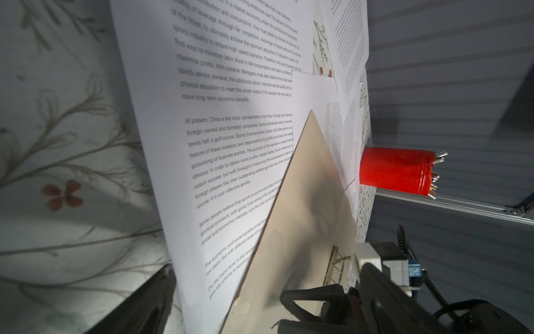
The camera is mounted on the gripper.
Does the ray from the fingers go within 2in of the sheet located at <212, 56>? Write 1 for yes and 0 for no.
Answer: 0
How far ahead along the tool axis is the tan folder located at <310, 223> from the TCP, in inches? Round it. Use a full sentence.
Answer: Moving straight along its axis, the tool tip reaches the level of the tan folder located at <310, 223> after 6in.
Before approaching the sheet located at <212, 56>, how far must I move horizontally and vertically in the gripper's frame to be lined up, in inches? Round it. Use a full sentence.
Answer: To center the sheet located at <212, 56> on the tool axis, the gripper moves 1in to the left and 4in up.
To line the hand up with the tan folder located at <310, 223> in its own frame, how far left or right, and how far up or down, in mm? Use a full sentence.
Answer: Aligning the claw with the tan folder located at <310, 223> in the gripper frame takes 68mm to the right and 111mm down.
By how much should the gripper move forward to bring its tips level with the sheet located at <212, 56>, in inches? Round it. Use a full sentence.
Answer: For the fingertips to be even with the sheet located at <212, 56>, the arm must advance 3in.
